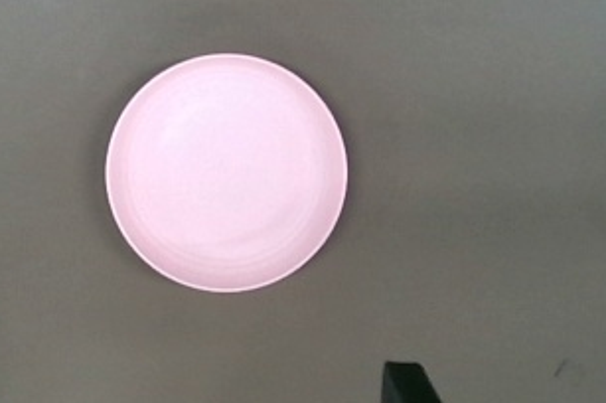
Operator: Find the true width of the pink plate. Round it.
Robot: It measures about 20 centimeters.
